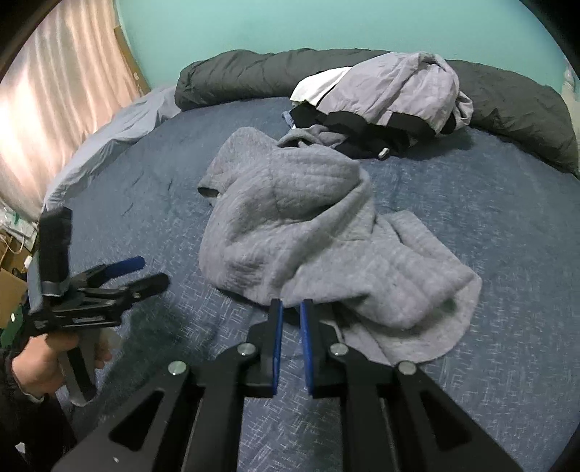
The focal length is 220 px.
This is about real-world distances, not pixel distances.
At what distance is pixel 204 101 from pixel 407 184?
1000 mm

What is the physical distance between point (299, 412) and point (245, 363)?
0.158m

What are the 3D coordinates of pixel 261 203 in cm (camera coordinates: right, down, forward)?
(-2.5, -4.0, 18.9)

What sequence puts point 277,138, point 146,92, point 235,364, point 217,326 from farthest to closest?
point 146,92, point 277,138, point 217,326, point 235,364

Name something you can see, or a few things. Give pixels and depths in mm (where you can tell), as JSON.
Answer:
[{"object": "pink curtain", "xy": [54, 90]}, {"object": "grey quilted sweater", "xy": [297, 236], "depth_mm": 175}, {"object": "dark rolled duvet", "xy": [253, 76], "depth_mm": 679}]

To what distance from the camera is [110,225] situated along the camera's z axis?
424mm

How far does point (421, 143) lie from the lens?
42.1cm

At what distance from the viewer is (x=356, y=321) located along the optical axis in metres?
0.212

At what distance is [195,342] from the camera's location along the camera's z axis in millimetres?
239

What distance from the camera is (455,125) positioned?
0.347 metres

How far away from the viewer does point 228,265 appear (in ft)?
0.650

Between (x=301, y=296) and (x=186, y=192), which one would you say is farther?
(x=186, y=192)

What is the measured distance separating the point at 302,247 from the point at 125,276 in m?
0.339

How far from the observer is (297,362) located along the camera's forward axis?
0.685 ft

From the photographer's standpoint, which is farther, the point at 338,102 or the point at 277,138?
the point at 277,138

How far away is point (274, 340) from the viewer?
0.087 metres

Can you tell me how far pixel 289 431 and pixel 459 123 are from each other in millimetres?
639

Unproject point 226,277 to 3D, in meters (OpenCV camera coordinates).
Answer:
(-0.062, 0.027, 0.211)
